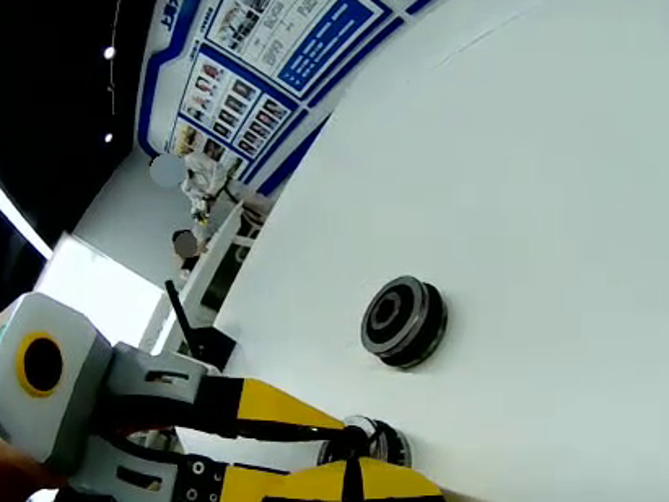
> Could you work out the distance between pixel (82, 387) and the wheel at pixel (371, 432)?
5.3 in
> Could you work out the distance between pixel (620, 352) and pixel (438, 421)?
3.0 in
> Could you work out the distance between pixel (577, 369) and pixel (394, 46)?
39.5 in
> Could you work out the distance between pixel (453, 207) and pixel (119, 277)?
169.1 in
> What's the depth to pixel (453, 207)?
8.0 in
